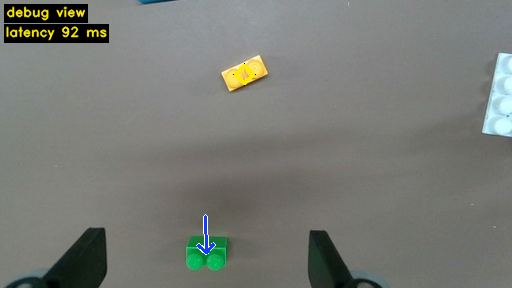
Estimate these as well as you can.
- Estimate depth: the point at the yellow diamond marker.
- 50.2cm
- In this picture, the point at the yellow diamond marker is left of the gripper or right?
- right
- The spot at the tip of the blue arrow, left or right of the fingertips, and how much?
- 2.8cm to the left
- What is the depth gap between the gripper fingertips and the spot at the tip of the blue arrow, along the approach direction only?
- 34.8cm
